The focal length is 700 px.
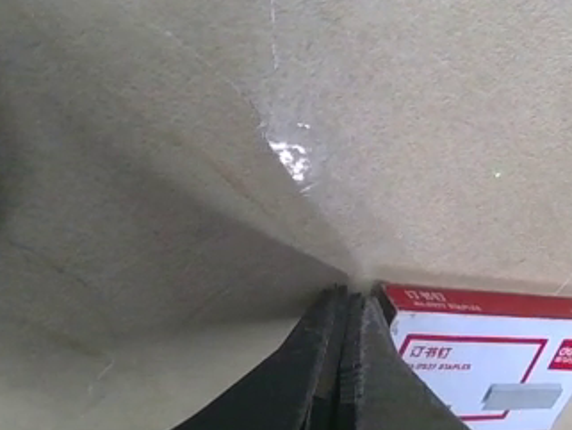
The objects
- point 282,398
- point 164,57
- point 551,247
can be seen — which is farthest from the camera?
point 551,247

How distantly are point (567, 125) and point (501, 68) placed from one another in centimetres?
2.5

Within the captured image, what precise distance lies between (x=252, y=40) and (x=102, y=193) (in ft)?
0.120

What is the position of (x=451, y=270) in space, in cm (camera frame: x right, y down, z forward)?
(3.9, 1.3, 15.9)

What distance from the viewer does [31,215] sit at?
12.2cm

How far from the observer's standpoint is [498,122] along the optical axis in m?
0.140

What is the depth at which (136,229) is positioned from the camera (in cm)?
12.9

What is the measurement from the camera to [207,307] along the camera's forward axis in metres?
0.143

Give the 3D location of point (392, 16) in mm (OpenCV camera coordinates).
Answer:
(19, -35, 121)

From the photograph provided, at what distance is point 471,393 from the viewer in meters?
0.167

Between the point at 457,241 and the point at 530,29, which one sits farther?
the point at 457,241

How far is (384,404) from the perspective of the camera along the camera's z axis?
8.7 centimetres

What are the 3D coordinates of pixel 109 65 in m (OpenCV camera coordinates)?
(-0.027, -0.023, 0.113)

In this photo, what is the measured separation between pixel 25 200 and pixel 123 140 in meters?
0.019

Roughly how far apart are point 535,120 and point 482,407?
0.247 feet

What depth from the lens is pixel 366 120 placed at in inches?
5.15

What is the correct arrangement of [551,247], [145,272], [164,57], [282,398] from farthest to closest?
[551,247] > [145,272] > [164,57] > [282,398]

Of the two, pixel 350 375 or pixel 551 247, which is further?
pixel 551 247

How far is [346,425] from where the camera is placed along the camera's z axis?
3.26 inches

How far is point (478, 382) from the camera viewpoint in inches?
6.55

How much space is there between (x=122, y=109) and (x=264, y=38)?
0.085 ft

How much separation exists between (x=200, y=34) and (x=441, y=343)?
8.6cm
